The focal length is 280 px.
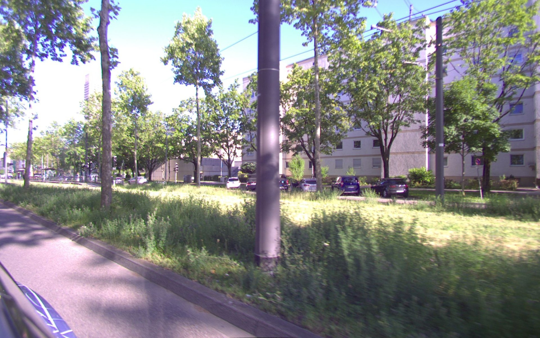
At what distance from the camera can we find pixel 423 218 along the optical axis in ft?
28.6

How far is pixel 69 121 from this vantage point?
49.0 m

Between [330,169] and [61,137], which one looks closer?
[330,169]

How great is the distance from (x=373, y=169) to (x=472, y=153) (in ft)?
67.5

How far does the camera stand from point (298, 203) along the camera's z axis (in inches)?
539

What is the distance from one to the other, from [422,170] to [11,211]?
34.1 metres

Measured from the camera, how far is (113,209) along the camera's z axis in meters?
8.01

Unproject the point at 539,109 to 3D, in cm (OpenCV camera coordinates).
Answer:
(2738, -563, 2804)

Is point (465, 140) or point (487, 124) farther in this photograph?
point (465, 140)

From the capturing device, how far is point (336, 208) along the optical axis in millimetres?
12129

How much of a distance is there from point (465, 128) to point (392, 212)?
14449 millimetres

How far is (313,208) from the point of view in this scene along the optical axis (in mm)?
11873

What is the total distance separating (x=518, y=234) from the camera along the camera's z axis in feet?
20.3

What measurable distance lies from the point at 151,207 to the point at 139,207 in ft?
2.87

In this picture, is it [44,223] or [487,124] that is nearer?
[44,223]

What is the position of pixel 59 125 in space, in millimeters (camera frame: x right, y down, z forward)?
(-42390, -8520, 57734)

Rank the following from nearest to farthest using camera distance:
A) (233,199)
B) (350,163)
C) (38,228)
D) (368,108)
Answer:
(38,228) → (233,199) → (368,108) → (350,163)

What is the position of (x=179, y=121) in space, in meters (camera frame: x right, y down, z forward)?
(-16.35, -8.49, 53.21)

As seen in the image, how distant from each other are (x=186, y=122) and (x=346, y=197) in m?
37.5

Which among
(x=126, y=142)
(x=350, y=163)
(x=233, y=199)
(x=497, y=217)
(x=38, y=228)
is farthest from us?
(x=126, y=142)

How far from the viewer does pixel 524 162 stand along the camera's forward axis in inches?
1187

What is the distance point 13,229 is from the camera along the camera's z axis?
25.6 ft

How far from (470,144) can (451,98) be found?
3301mm
